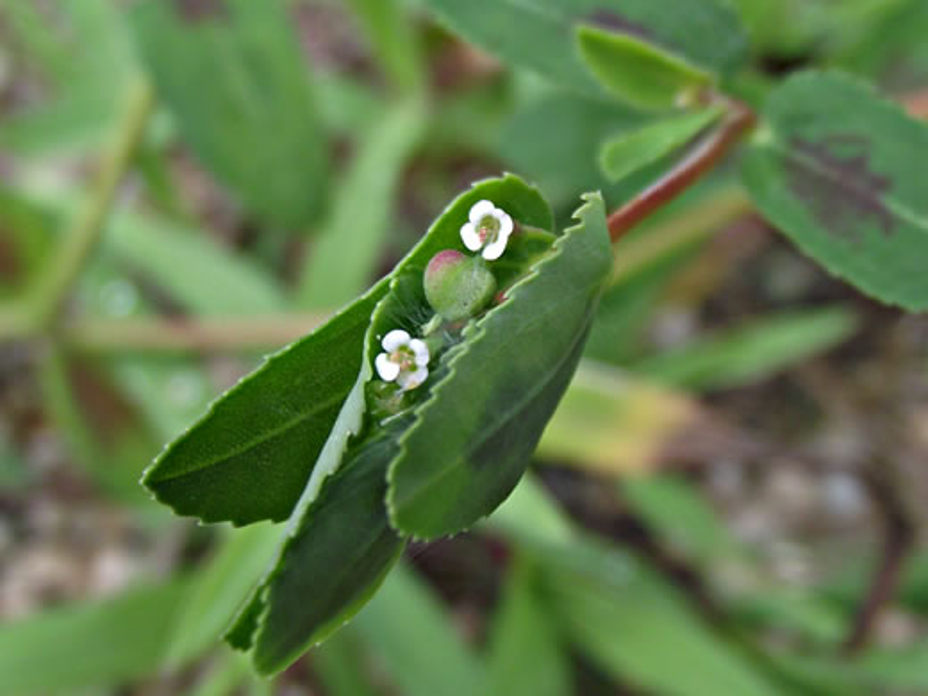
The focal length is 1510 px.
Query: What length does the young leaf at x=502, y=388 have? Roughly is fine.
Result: 1 centimetre.
